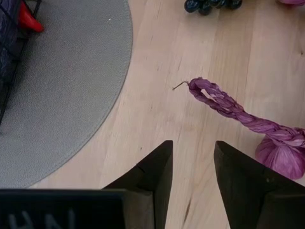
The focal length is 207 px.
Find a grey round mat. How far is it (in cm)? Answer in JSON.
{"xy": [78, 83], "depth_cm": 25.7}
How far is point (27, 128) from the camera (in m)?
0.233
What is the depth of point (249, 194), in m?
0.065
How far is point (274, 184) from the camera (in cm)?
6.2
